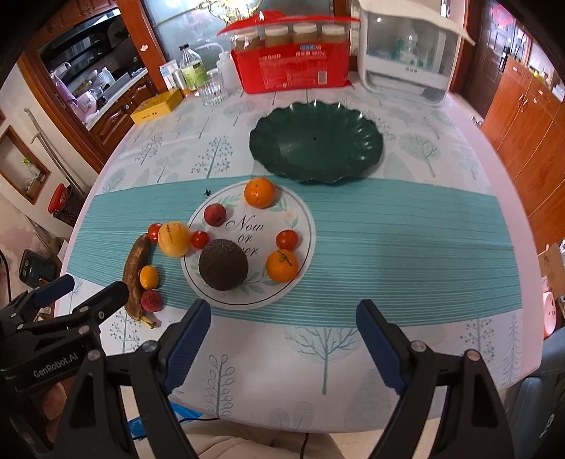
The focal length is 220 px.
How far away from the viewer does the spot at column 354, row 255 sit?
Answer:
27.2cm.
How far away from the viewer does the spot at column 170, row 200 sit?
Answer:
35.7cm.
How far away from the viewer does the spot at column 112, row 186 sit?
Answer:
41.9cm.
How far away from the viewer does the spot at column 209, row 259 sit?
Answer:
23.7cm.
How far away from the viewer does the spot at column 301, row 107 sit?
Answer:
39.3cm.
